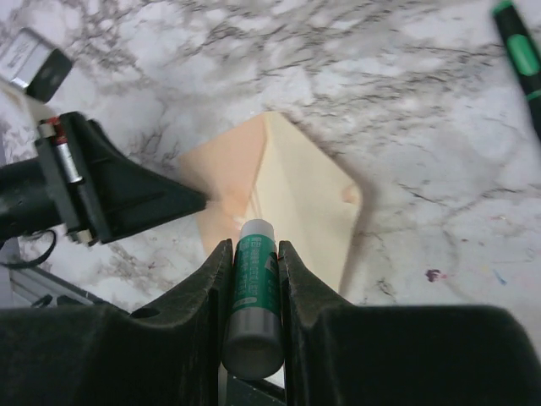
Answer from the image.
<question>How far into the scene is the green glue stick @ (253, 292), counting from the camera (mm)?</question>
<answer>113 millimetres.</answer>
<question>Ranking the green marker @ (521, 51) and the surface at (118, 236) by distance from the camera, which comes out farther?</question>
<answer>The surface at (118, 236).</answer>
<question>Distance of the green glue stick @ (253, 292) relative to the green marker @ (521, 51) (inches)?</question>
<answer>6.9 inches.</answer>
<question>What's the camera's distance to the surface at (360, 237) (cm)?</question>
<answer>23.6 centimetres.</answer>
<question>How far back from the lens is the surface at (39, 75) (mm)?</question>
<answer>236 millimetres.</answer>
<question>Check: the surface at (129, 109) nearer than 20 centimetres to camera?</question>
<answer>No.</answer>
